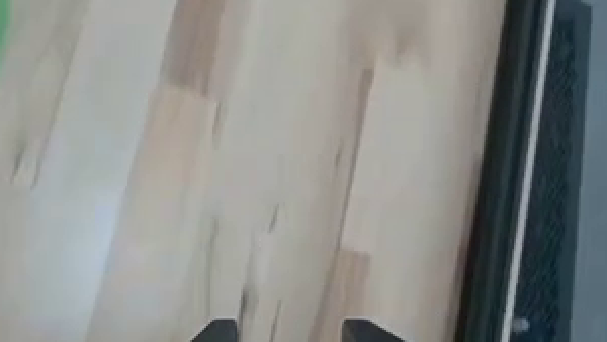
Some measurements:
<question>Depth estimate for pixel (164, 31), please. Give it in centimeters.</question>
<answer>About 35.9 cm</answer>
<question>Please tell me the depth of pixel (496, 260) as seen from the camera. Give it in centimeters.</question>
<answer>About 43.0 cm</answer>
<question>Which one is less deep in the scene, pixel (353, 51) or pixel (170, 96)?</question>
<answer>Pixel (170, 96)</answer>
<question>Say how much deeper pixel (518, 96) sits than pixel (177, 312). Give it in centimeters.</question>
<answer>About 13.2 cm</answer>
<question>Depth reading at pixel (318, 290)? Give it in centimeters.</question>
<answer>About 37.8 cm</answer>
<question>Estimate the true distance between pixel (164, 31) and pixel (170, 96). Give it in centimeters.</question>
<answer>About 3.6 cm</answer>
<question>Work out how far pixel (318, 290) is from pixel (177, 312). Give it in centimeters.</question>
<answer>About 8.7 cm</answer>
